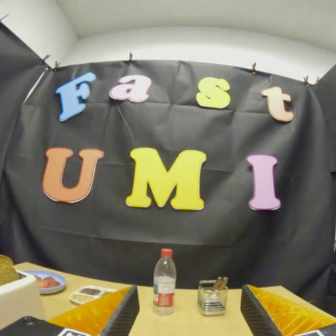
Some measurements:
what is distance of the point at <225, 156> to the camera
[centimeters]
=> ~101.7 cm.
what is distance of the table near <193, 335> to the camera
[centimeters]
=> ~33.7 cm.
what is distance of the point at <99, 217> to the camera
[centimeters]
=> ~91.1 cm.
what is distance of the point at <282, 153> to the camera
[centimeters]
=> ~97.5 cm.
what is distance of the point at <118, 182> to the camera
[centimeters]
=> ~97.5 cm.
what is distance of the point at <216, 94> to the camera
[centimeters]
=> ~112.8 cm.
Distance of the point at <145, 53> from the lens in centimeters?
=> ~127.6 cm.
